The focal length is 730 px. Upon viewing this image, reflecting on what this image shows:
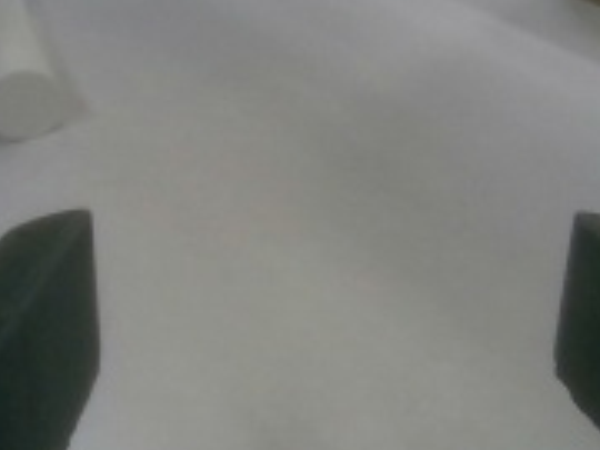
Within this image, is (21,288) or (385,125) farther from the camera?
(385,125)

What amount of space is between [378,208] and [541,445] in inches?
3.22

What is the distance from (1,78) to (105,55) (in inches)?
2.21

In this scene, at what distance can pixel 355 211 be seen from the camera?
0.722ft

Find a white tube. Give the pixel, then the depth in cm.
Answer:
[11, 58], 23.8 cm

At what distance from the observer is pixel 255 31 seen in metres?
0.286

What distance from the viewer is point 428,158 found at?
0.771 feet

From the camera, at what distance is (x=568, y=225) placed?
21.4 centimetres

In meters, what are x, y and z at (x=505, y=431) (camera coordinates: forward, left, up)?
(0.172, -0.047, -0.048)

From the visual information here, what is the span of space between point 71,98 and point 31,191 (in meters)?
0.048

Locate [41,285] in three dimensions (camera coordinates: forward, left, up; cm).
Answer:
(7.9, 2.9, -0.7)

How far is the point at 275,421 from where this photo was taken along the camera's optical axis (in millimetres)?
174

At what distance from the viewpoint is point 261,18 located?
0.294 meters

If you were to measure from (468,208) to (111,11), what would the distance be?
17.5cm

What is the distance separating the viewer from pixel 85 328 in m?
0.093

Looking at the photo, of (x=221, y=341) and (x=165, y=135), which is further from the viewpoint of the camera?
(x=165, y=135)

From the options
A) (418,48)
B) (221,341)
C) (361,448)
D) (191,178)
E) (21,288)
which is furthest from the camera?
(418,48)

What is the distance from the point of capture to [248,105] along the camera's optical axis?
25.5cm
